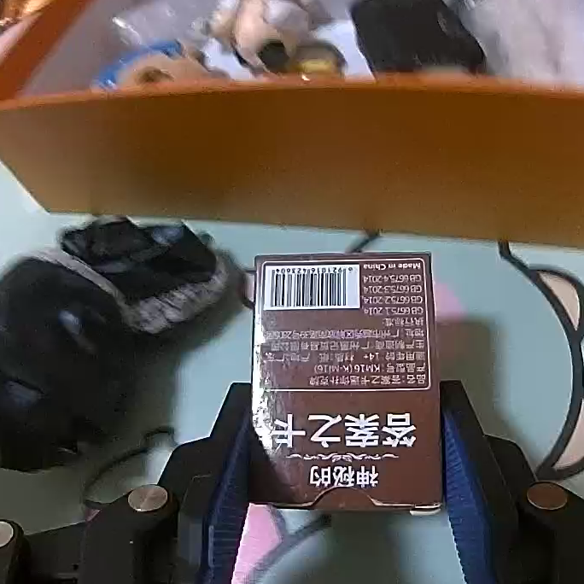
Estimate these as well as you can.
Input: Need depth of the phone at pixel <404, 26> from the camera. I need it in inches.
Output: about 7 inches
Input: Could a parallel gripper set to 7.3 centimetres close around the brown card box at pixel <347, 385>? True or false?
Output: true
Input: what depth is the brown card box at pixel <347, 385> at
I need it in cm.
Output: about 10 centimetres
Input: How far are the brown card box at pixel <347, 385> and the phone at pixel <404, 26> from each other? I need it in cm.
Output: about 15 centimetres
